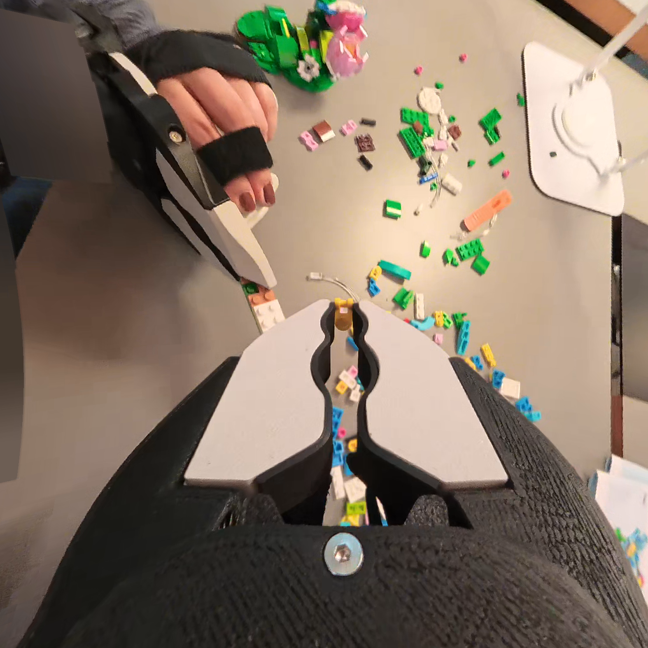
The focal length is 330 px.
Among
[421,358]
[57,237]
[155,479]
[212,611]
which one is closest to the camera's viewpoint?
[212,611]

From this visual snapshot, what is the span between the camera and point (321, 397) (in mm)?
81

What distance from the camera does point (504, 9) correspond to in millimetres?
433

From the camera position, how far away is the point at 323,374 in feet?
0.32

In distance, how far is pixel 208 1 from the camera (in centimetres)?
31.3

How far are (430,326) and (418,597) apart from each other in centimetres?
28.3

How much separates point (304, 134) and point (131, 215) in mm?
167

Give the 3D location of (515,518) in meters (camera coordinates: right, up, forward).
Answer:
(0.033, -0.034, 0.055)

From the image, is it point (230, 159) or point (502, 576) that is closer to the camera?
point (502, 576)

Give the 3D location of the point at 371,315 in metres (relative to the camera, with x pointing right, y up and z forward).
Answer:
(0.017, 0.003, 0.111)

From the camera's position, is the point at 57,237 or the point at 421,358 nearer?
the point at 421,358

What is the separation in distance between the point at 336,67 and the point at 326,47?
0.056 ft

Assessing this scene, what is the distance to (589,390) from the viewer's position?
36.3 centimetres

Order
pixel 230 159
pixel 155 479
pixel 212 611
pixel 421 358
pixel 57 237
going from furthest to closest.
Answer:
pixel 57 237, pixel 230 159, pixel 421 358, pixel 155 479, pixel 212 611

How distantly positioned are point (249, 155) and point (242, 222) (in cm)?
3.7

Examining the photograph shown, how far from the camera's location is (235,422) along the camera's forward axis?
76 mm

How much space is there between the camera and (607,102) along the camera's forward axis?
1.489 feet

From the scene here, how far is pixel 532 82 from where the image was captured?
16.51 inches

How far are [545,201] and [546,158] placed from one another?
5.9 centimetres

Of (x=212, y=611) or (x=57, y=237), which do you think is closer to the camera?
(x=212, y=611)

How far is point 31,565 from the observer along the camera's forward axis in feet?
0.70

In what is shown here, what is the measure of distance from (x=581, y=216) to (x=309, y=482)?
1.667 feet

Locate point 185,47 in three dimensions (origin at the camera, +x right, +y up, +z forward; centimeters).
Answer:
(-7.4, 15.0, 18.6)
